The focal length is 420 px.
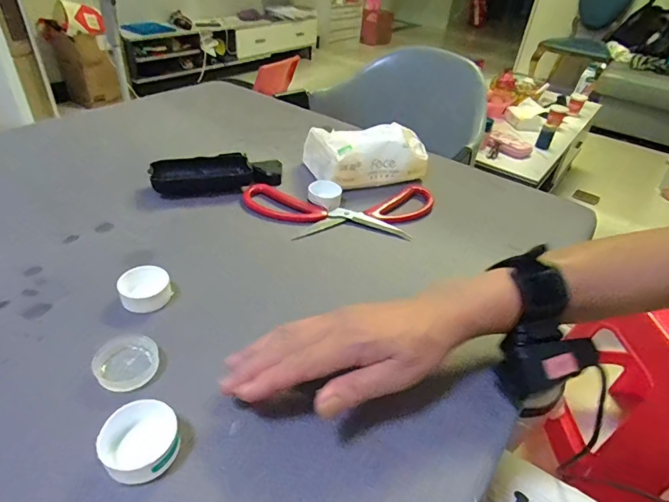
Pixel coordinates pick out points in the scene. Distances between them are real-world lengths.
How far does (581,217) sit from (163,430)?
0.552m

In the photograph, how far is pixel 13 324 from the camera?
32.1 centimetres

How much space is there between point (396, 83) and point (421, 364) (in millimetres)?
1100

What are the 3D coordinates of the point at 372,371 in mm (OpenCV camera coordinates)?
(22, 72, 252)

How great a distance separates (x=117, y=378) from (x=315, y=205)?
269 mm

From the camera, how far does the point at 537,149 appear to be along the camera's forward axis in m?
1.780

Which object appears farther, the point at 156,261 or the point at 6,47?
the point at 6,47

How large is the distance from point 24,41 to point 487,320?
8.328 feet

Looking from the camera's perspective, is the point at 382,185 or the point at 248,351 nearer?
the point at 248,351

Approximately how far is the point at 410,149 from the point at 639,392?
108.3cm

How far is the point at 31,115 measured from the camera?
2.103m

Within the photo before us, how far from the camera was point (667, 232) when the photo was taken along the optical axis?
0.308m

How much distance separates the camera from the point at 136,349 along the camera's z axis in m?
0.306

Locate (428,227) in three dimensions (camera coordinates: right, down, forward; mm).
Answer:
(109, -27, 490)

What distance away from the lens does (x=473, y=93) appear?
3.676 feet

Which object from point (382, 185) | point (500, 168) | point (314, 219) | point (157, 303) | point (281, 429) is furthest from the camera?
point (500, 168)

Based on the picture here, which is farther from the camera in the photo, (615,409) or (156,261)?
(615,409)

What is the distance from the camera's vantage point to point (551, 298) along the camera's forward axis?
290 mm

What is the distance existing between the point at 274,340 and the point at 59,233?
0.275 metres

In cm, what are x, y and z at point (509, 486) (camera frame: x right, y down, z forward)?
(17.2, 23.3, 41.7)

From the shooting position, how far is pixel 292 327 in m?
0.280

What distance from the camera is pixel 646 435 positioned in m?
0.779

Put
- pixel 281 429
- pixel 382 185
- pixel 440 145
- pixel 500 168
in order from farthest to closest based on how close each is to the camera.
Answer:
pixel 500 168, pixel 440 145, pixel 382 185, pixel 281 429
